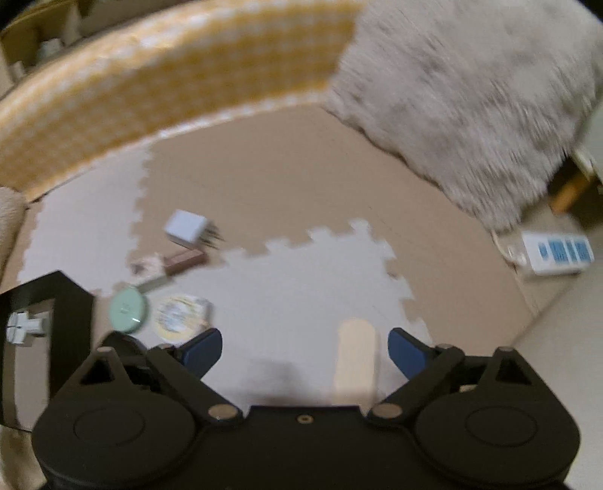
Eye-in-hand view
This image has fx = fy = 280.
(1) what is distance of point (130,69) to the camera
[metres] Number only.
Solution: 0.271
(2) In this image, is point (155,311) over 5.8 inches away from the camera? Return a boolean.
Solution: True
